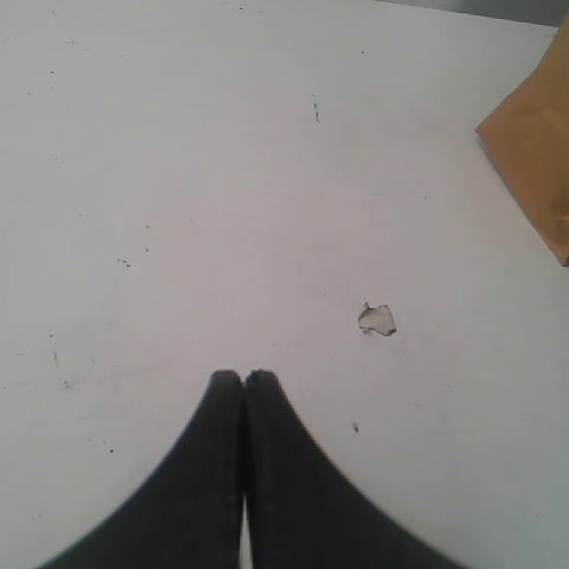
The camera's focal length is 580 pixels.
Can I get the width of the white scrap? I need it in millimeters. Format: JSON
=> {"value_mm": 19}
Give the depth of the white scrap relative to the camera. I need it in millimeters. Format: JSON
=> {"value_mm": 315}
